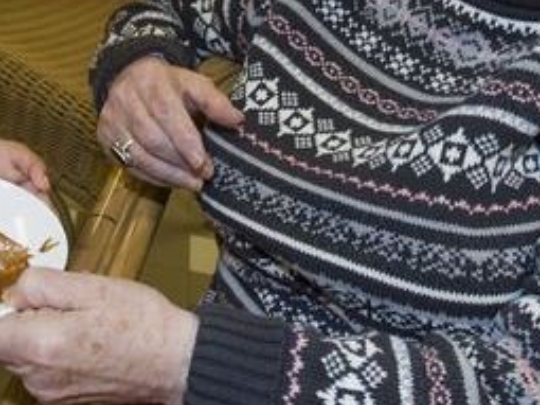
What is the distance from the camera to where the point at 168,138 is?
1.19 meters

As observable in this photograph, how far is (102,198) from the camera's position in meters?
1.21

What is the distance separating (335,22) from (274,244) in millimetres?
260

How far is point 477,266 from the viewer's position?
1.07m

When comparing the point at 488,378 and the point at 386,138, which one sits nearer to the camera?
the point at 488,378

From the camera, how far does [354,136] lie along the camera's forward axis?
3.76 ft

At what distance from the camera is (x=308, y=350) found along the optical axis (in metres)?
0.94

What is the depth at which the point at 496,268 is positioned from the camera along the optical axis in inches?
42.3

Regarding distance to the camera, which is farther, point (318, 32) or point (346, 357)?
point (318, 32)

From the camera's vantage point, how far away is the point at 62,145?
5.92 ft

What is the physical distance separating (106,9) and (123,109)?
110 centimetres

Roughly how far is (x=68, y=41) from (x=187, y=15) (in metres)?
0.72

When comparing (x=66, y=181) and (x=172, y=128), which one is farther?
(x=66, y=181)

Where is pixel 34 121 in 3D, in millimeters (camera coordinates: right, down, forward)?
(-397, -136, 1825)

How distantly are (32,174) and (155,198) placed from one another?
0.45ft

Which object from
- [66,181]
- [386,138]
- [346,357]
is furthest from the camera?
[66,181]

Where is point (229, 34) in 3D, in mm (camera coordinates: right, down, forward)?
(-51, -213, 1395)

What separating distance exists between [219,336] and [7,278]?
0.20 m

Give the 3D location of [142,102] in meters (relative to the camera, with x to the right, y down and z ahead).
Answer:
(-0.14, -0.11, 1.23)

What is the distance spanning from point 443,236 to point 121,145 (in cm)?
38

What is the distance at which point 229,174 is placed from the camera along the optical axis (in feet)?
3.96

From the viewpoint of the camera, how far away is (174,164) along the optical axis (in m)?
1.20

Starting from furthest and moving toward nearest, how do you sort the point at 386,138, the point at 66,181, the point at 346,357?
the point at 66,181 > the point at 386,138 > the point at 346,357
